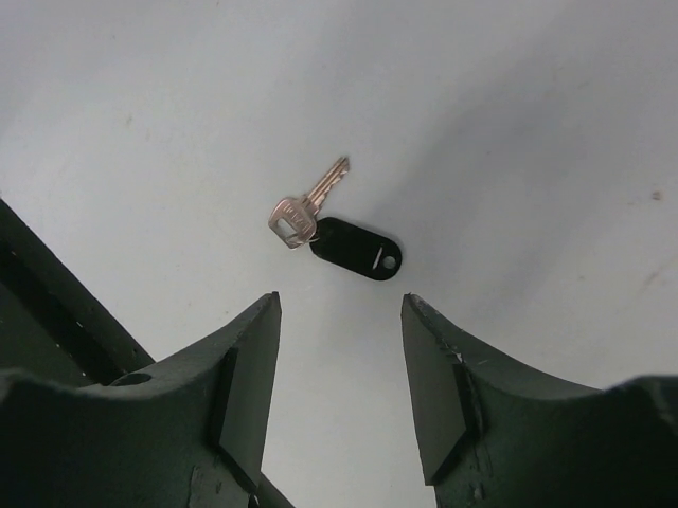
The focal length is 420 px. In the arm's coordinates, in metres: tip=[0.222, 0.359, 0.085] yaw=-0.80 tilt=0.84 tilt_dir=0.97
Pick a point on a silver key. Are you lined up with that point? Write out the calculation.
Silver key: pixel (292, 217)
Going straight down, the gripper lands at: (369, 280)
Error right in the picture: about -0.040 m
Error up in the picture: about 0.032 m
Picture right, in the arm's axes = (cos(yaw), sin(yaw)) = (cos(-0.80), sin(-0.80)) = (0.697, -0.717)
Picture up, in the arm's axes = (-sin(yaw), cos(yaw)) = (0.717, 0.697)
Move = error right * picture right + error up * picture up = -0.040 * (0.697, -0.717) + 0.032 * (0.717, 0.697) = (-0.005, 0.051) m
Target = tip + move = (0.222, 0.359) + (-0.005, 0.051) = (0.217, 0.410) m
Distance to move = sqrt((-0.005)^2 + 0.051^2) = 0.051 m
Lined up (within 0.02 m)? 0.051 >= 0.02, so no
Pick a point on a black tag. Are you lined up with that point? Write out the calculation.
Black tag: pixel (361, 251)
Going straight down, the gripper lands at: (369, 280)
Error right in the picture: about -0.004 m
Error up in the picture: about 0.015 m
Picture right, in the arm's axes = (cos(yaw), sin(yaw)) = (cos(-0.80), sin(-0.80)) = (0.697, -0.717)
Picture up, in the arm's axes = (-sin(yaw), cos(yaw)) = (0.717, 0.697)
Move = error right * picture right + error up * picture up = -0.004 * (0.697, -0.717) + 0.015 * (0.717, 0.697) = (0.008, 0.013) m
Target = tip + move = (0.222, 0.359) + (0.008, 0.013) = (0.230, 0.372) m
Distance to move = sqrt(0.008^2 + 0.013^2) = 0.015 m
Lined up (within 0.02 m)? 0.015 < 0.02, so yes
